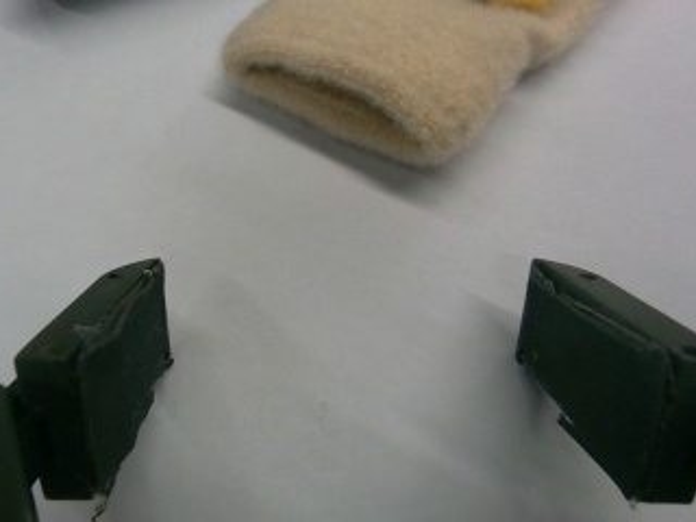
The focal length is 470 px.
Measured point to point, the spot at pixel 673,281 and the beige glove @ 386,75 are 8.7 centimeters apart.
The depth of the beige glove @ 386,75 is 11.3 centimeters.
Checking the spot at pixel 442,423 against the spot at pixel 612,244, the one with less depth is the spot at pixel 442,423.
By my estimate, the spot at pixel 599,279 is 8.6 centimeters from the camera.
